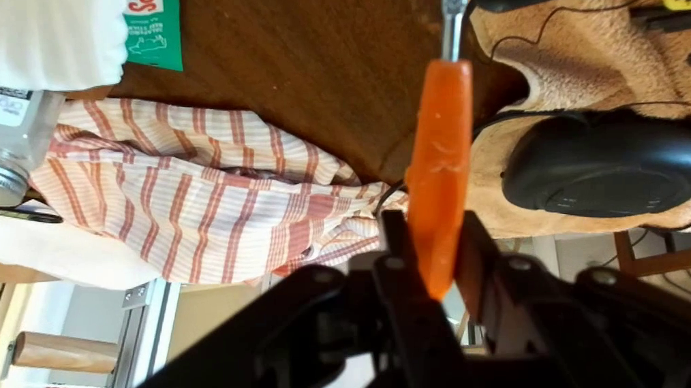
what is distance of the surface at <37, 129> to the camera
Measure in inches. 11.1 in
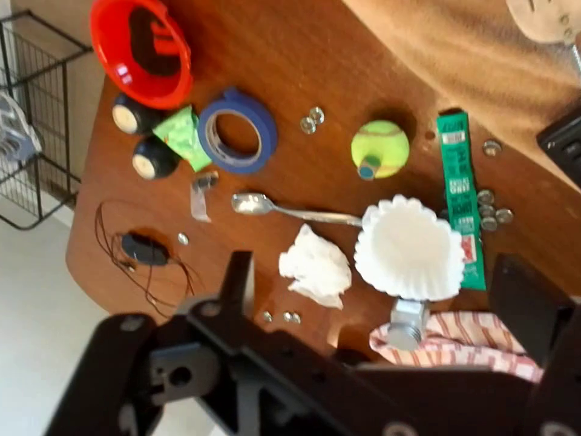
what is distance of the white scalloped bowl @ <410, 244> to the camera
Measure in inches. 23.9 in
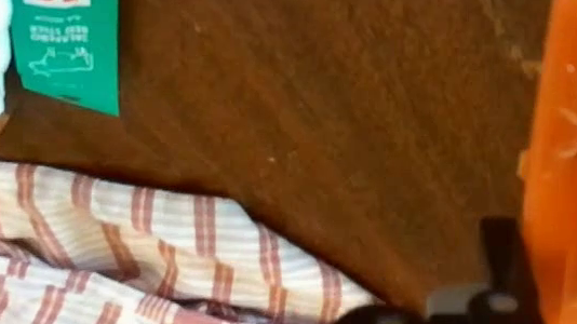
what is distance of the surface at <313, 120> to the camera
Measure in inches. 12.4 in
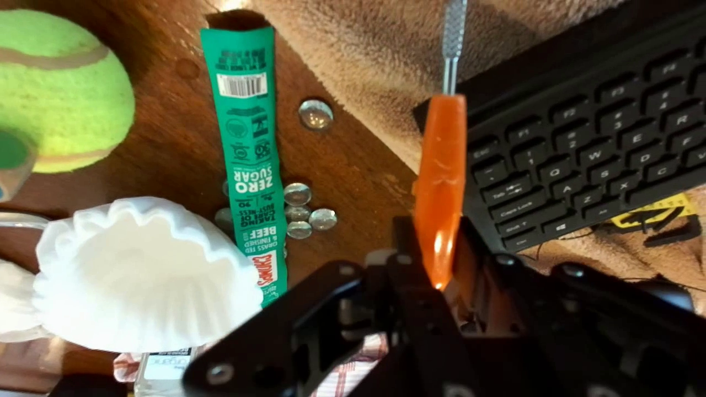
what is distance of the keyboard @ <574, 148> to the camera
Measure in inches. 7.4 in
